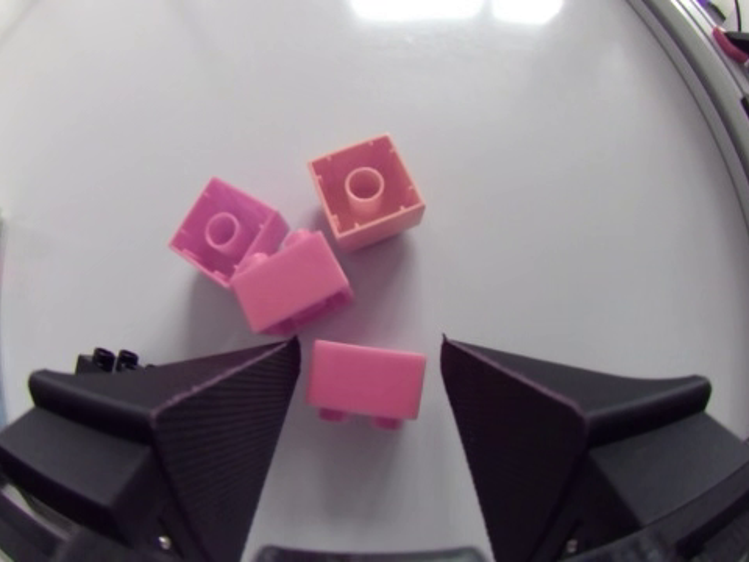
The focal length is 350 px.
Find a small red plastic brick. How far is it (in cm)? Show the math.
Location: (369, 378)
Opposite edges: (309, 375), (422, 390)
Span in pixels = √((422 − 309)² + (390 − 375)²) = 114 px
Physical span ≈ 3.2 cm
Distance = focal length × physical span ÷ span in pixels = 350 × 3.2 ÷ 114 = 9.8 cm
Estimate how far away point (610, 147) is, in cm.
14.6
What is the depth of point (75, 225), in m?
0.14
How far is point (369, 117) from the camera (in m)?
0.15
